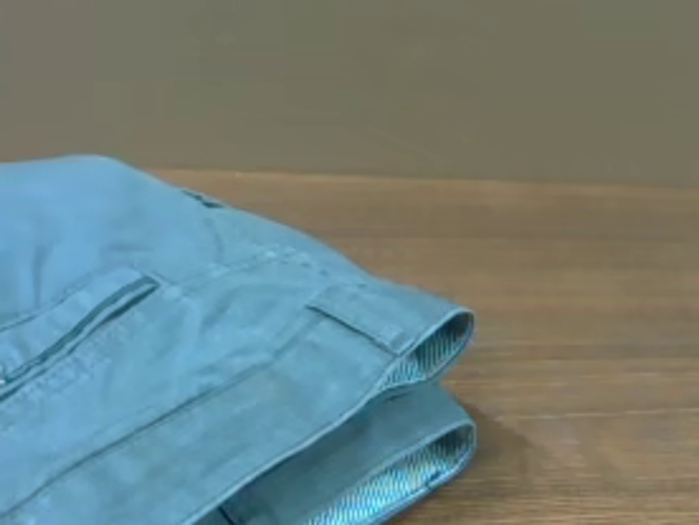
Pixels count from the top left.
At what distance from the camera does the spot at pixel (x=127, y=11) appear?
58.1 centimetres, roughly.

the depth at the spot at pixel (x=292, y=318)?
About 33.3 centimetres from the camera.

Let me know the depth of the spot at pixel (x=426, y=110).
Close to 60.3 centimetres.

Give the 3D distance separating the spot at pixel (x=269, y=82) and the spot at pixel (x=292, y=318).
The distance is about 30.6 centimetres.

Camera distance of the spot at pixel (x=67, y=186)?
I'd estimate 40.8 centimetres.

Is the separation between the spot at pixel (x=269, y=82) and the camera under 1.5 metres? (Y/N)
Y

